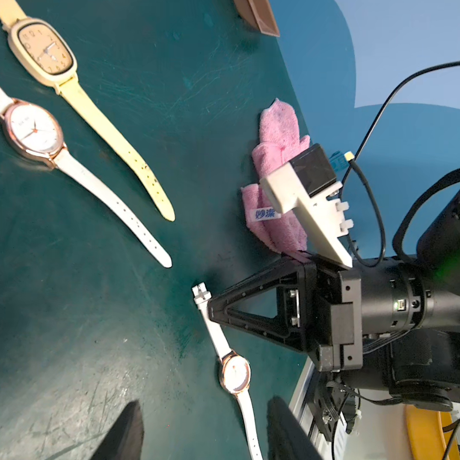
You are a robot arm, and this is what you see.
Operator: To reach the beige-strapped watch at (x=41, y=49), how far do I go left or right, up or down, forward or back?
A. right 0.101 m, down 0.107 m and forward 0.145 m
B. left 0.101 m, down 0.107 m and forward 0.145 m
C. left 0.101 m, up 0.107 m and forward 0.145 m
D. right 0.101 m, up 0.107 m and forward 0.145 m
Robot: C
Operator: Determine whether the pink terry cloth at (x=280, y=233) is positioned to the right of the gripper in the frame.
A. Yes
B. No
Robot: A
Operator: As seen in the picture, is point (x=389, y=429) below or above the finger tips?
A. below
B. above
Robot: A
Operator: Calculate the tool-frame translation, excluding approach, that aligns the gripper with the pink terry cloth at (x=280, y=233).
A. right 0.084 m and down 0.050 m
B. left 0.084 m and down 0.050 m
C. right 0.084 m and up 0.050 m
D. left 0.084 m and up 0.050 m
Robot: A
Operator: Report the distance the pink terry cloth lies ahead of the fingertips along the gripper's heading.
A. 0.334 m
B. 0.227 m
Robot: B
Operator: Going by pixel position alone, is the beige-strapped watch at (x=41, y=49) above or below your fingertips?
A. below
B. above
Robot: B
